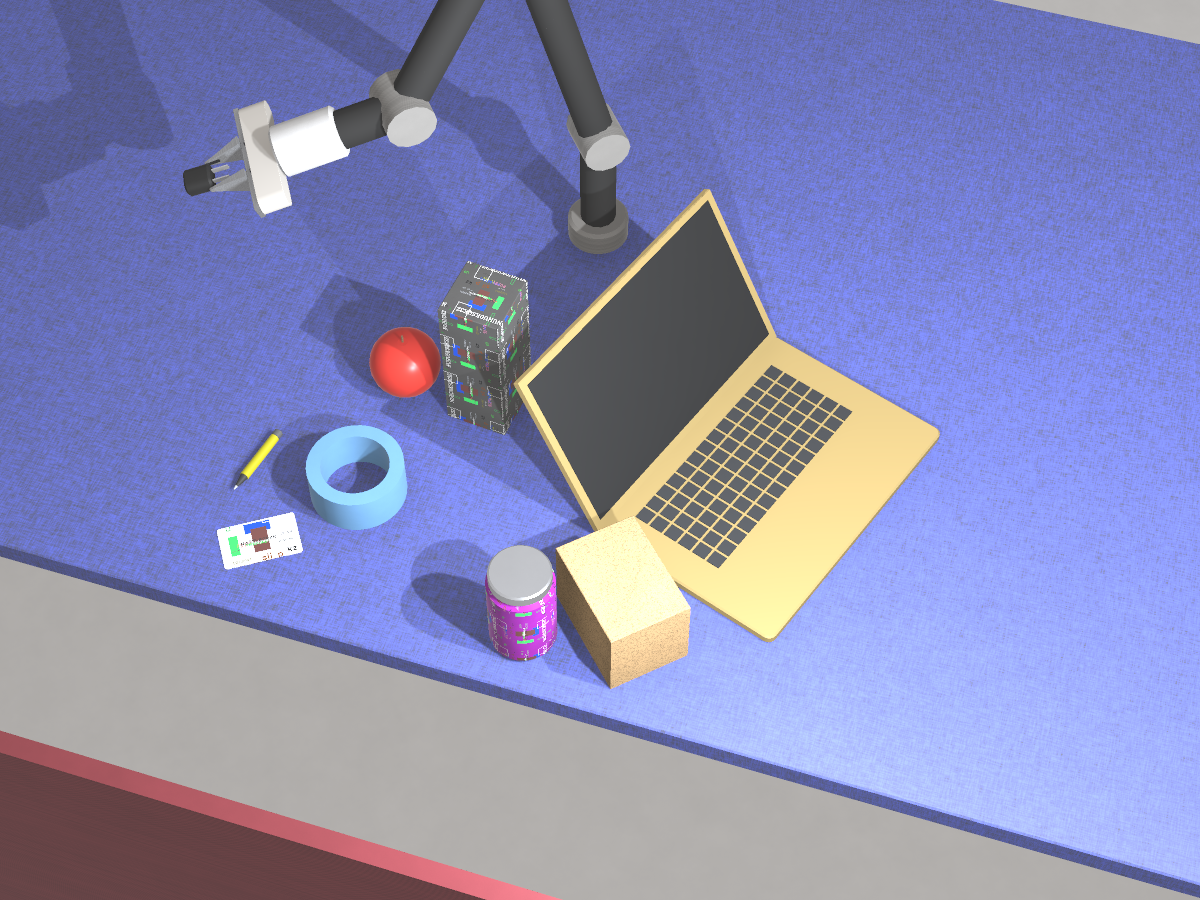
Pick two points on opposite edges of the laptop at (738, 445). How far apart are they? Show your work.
True size: about 38.3 cm
Opposite edges: (593, 303), (846, 551)
Size in the image = sqrt((846 - 593)^2 + (551 - 303)^2) = 354 px
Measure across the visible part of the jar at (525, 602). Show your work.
True size: about 6.9 cm
Opposite edges: (487, 604), (555, 601)
Size in the image = sqrt((555 - 487)^2 + (604 - 601)^2) = 68 px
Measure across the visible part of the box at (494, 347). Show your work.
True size: about 10.2 cm
Opposite edges: (441, 349), (529, 346)
Size in the image = sqrt((529 - 441)^2 + (349 - 346)^2) = 88 px
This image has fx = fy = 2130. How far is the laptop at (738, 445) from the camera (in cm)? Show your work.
Depth = focal length * true size / size in the image = 2130 * 38.3 / 354 = 230.4 cm
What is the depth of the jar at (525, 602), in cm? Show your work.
Depth = focal length * true size / size in the image = 2130 * 6.9 / 68 = 216.1 cm
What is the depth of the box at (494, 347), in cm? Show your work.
Depth = focal length * true size / size in the image = 2130 * 10.2 / 88 = 246.9 cm
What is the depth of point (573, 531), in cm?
233.1
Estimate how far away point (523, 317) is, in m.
2.324
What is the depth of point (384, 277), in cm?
254.3
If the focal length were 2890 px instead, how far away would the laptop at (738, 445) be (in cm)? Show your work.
Depth = focal length * true size / size in the image = 2890 * 38.3 / 354 = 312.7 cm
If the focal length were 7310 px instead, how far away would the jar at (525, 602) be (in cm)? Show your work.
Depth = focal length * true size / size in the image = 7310 * 6.9 / 68 = 741.8 cm
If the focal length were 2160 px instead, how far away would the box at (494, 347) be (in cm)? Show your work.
Depth = focal length * true size / size in the image = 2160 * 10.2 / 88 = 250.4 cm
